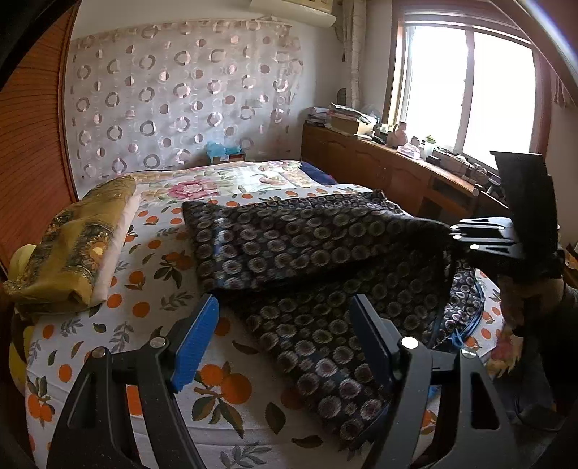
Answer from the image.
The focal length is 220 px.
**Question:** Would the patterned garment @ [306, 245] be more than 40 cm from the camera in this shot?
A. Yes
B. No
**Answer:** B.

**Question:** Which one is less deep in the scene, point [449, 145] or point [220, 135]?
A. point [220, 135]
B. point [449, 145]
**Answer:** B.

**Question:** What's the range from the camera to point [353, 137]?
A. 672.0 cm
B. 160.3 cm
C. 328.2 cm
**Answer:** B.

**Question:** whats closer to the camera point [201, 253] or point [382, 302]
A. point [382, 302]
B. point [201, 253]
**Answer:** A.

**Question:** Estimate the distance between the camera and point [455, 179].
A. 208.3 cm
B. 106.6 cm
**Answer:** B.

**Question:** Could you estimate how far point [257, 179] is from the camera?
A. 59.0 cm
B. 114.3 cm
**Answer:** B.

**Question:** How far do you reckon point [382, 302] is from point [353, 137]?
A. 175.4 cm
B. 387.3 cm
C. 118.1 cm
D. 260.7 cm
**Answer:** A.

